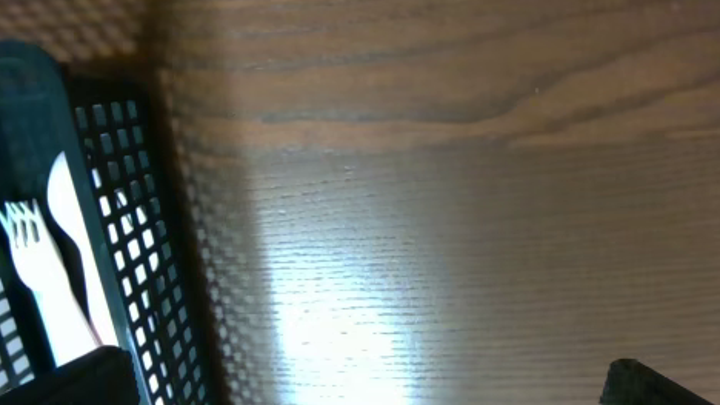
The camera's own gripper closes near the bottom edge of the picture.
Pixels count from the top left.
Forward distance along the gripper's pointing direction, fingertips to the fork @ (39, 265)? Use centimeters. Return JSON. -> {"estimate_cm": 16.3}
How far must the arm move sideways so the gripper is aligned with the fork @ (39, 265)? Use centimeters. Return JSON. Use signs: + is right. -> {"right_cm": -18.1}
